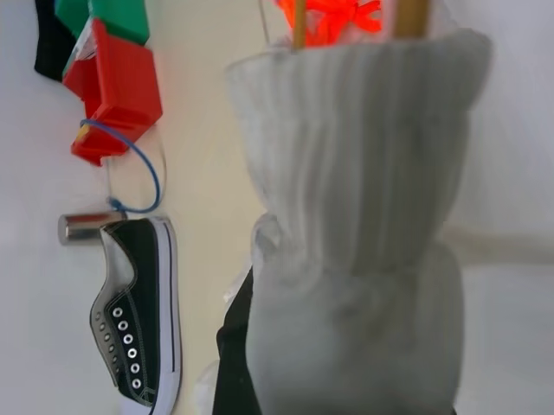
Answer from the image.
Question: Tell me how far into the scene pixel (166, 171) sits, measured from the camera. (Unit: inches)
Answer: 17.6 in

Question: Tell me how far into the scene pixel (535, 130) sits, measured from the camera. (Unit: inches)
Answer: 6.5 in

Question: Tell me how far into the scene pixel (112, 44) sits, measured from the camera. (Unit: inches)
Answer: 16.7 in

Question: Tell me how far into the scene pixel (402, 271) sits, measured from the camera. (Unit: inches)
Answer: 3.0 in

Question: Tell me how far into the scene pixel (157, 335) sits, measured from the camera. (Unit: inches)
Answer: 15.9 in

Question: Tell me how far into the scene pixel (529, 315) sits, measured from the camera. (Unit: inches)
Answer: 6.8 in

